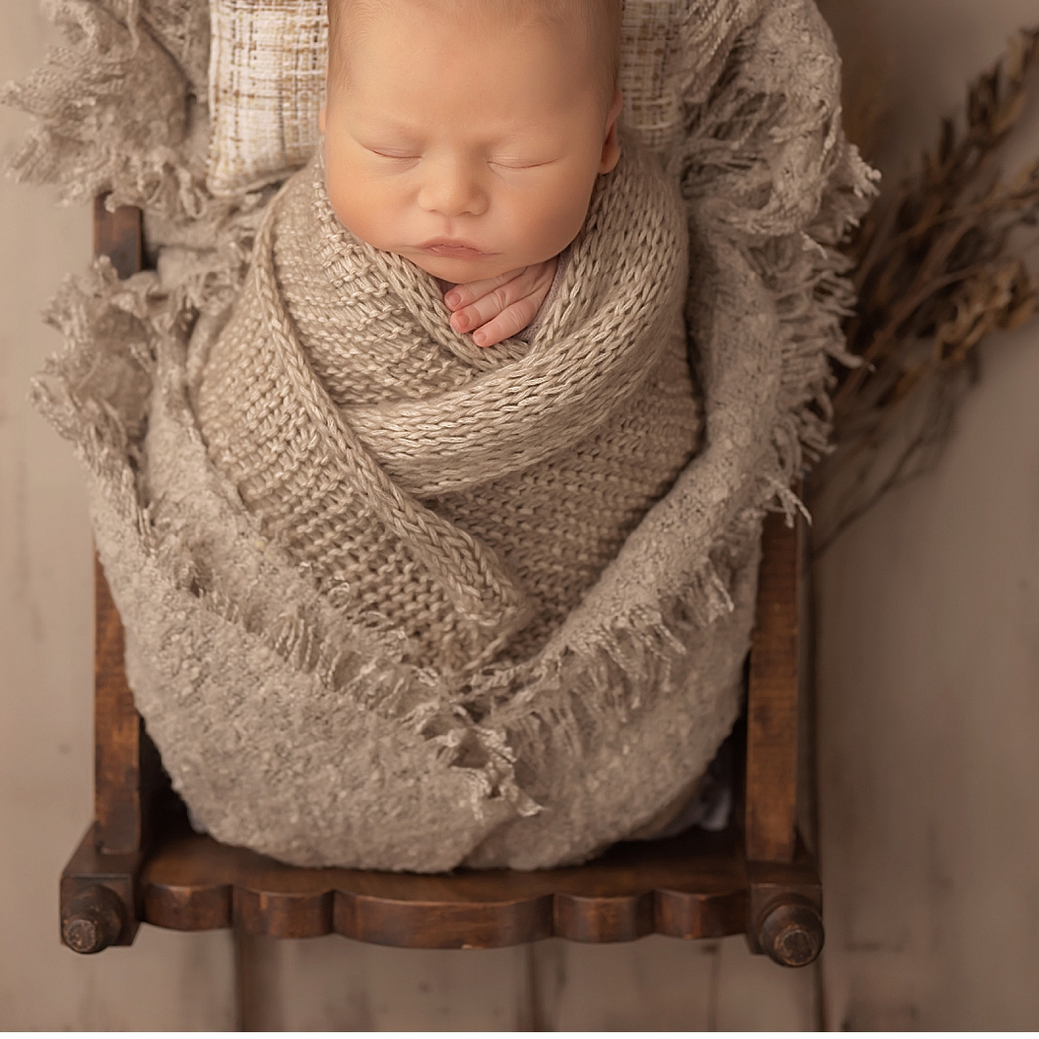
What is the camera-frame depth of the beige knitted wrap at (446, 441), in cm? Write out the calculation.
Edges: (646, 157), (423, 664)
Real size across the view ≈ 27.7 cm
Size in the image = √((646 - 423)² + (664 - 157)²) = 554 px
Focal length ≈ 1210 px
Depth = focal length × real size / size in the image = 1210 × 27.7 / 554 = 60.5 cm
